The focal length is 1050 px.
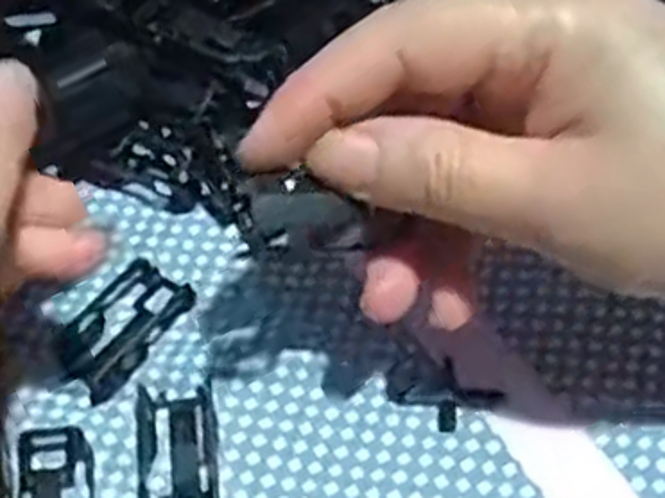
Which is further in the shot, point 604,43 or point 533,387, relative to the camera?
point 533,387

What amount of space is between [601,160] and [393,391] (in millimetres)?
99

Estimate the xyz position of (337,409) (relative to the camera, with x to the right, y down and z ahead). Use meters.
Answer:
(0.001, 0.042, 0.275)

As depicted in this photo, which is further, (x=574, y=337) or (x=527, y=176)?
(x=574, y=337)

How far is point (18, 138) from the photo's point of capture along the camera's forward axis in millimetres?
203

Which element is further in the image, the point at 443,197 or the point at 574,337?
the point at 574,337

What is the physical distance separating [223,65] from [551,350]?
0.12 metres

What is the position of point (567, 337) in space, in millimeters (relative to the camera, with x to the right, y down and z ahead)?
(62, 23, 282)

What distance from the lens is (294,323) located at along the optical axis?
0.935 feet

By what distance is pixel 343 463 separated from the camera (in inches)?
10.54

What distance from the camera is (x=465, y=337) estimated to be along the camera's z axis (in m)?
0.28

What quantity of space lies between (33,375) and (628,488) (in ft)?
0.51

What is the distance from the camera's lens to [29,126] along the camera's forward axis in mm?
209

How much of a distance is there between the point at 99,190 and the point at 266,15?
72mm

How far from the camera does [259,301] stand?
0.29 meters

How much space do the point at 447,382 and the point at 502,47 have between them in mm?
102

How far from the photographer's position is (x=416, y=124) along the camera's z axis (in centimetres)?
21.7

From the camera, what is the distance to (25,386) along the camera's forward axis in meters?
0.28

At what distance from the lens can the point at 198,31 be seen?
11.86 inches

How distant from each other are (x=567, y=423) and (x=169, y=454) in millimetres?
101

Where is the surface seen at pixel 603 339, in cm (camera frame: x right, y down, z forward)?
(7.1, 2.4, 28.1)
